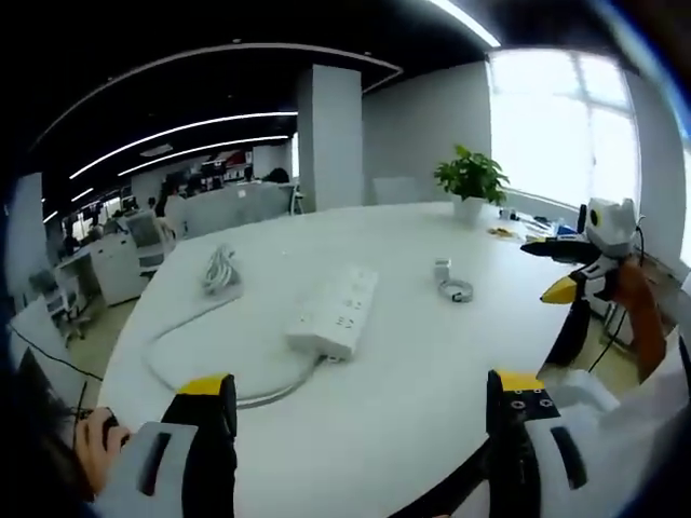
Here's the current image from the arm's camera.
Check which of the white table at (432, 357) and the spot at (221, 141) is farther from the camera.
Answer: spot at (221, 141)
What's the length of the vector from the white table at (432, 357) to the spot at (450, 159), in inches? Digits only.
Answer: 107.9
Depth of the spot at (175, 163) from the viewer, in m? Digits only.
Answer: 3.400
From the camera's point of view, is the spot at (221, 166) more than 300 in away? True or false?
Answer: False.
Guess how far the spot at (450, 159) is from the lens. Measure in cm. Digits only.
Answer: 234.9
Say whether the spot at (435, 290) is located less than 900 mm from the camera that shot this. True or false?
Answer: True.
